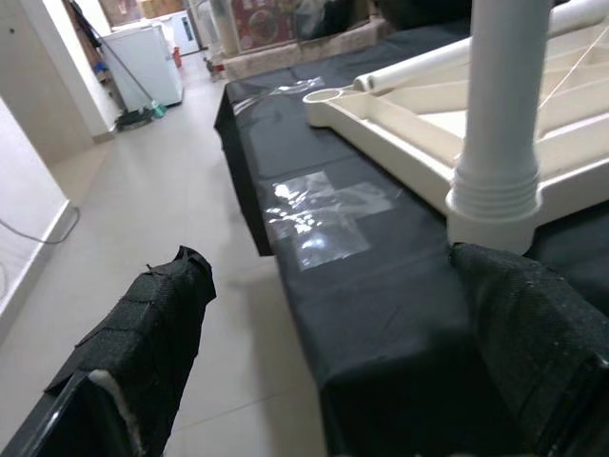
| viewer distance to the spot at pixel <528, 29> | 0.182 m. |
| point-to-point distance the spot at pixel <528, 29>–the spot at pixel <339, 230> | 0.194 m. |
| 3D dist the spot at pixel <509, 246> to the spot at pixel <548, 407> | 0.204 m. |
